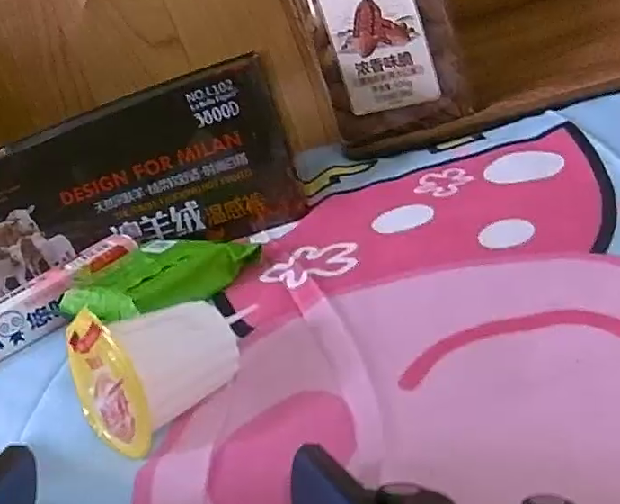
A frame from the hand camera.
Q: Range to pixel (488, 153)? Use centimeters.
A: 33.8
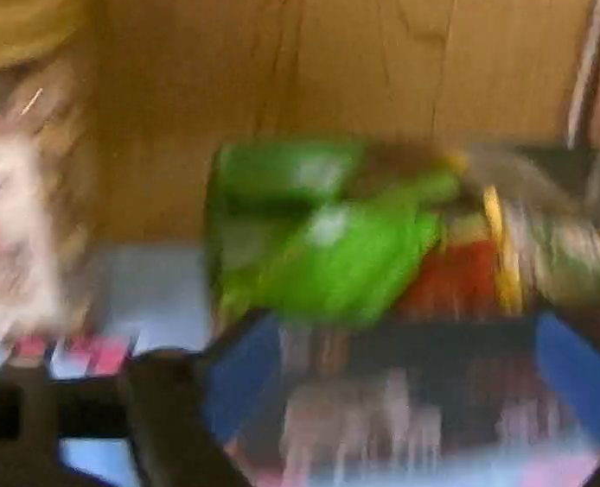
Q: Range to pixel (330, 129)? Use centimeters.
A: 39.4
